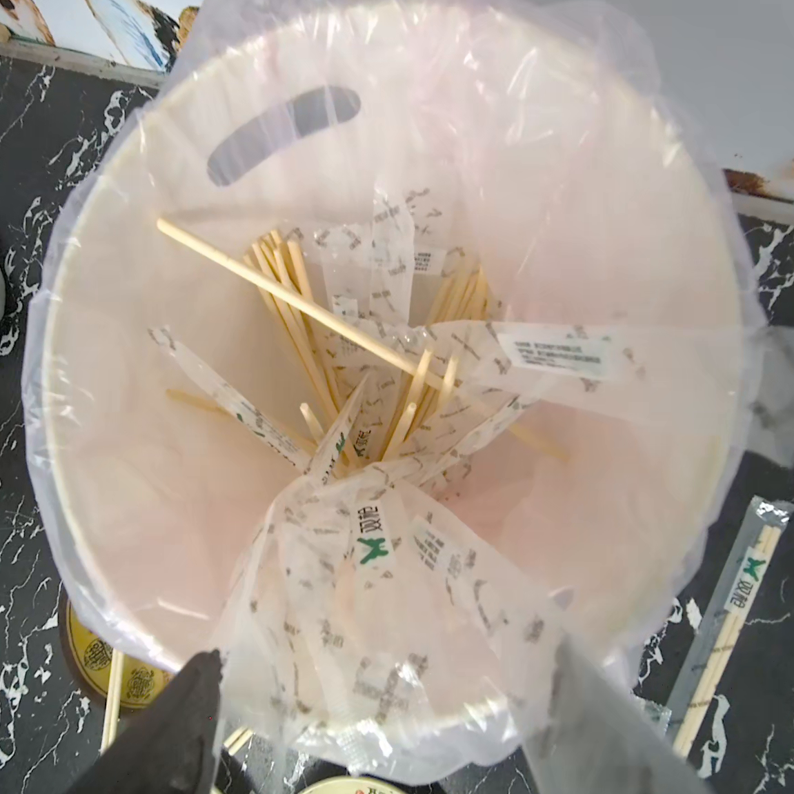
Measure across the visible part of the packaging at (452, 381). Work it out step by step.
Physical size: about 19.6 cm
Edge pixels: (103, 163), (701, 538)
Size in pixels = sqrt((701 - 103)^2 + (538 - 163)^2) = 706 px
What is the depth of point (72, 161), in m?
0.455
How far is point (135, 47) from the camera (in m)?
0.458
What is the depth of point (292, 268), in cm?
20.1
